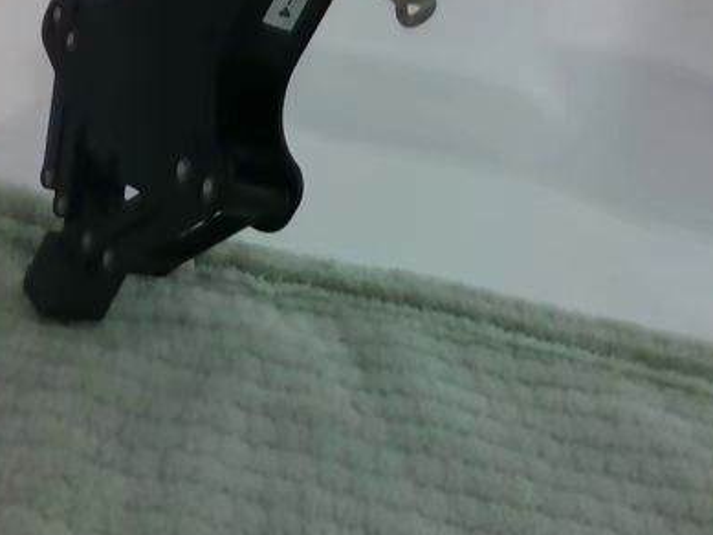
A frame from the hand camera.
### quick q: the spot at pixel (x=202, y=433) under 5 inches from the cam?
no

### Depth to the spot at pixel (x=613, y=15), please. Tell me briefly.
20.2 inches, roughly.

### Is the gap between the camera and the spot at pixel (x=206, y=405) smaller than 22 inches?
yes

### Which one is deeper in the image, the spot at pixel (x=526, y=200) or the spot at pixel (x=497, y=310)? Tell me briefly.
It would be the spot at pixel (x=526, y=200).

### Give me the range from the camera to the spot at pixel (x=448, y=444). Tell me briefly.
Close to 11.0 inches.

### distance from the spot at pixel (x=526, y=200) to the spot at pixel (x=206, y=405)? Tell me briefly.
Best guess: 6.2 inches.

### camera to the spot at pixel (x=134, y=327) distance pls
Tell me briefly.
Depth: 11.4 inches.

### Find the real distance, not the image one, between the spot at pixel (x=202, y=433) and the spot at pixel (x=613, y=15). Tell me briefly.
Around 12.9 inches, point to point.

